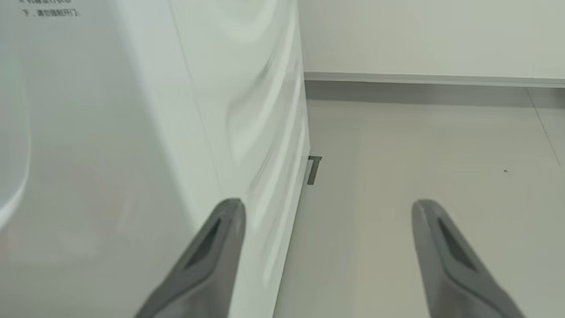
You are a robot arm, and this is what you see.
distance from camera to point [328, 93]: 110.2 centimetres
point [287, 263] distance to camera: 65.4 centimetres
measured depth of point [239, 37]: 40.7 centimetres
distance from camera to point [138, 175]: 28.8 centimetres
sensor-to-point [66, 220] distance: 32.8 centimetres
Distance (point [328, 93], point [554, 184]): 56.3 centimetres
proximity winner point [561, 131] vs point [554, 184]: point [554, 184]
